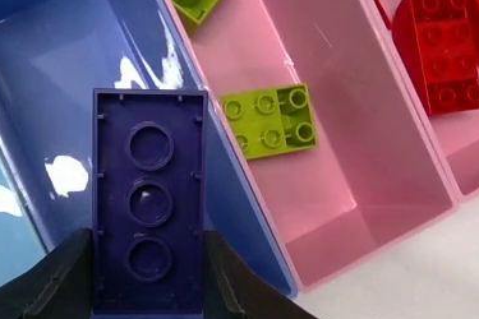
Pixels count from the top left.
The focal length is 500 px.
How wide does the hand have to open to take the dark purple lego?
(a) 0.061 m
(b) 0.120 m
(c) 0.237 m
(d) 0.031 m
d

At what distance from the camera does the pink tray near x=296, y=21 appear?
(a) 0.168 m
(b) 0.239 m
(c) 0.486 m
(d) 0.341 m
b

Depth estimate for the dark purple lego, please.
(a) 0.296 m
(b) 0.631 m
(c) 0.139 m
c

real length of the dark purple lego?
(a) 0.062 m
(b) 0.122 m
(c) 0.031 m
a

